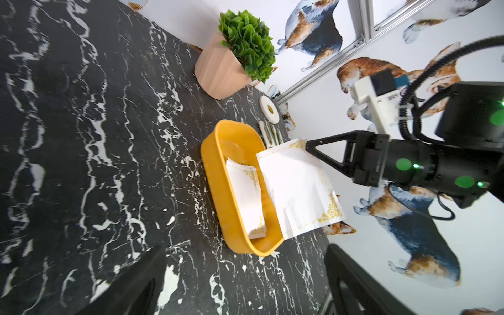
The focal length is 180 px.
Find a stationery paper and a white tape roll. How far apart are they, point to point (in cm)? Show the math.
Stationery paper: pixel (302, 193), depth ≈ 28.7 cm
White tape roll: pixel (268, 107), depth ≈ 73.2 cm
Difference in the image plane ≈ 23.9 cm
Depth difference = 73.2 − 28.7 = 44.5 cm
Straight-line distance = √(difference in the image plane² + depth difference²) = √(23.9² + 44.5²) = 50.5 cm
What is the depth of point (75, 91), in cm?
22.8
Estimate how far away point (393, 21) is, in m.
0.618
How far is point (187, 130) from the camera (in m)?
0.348
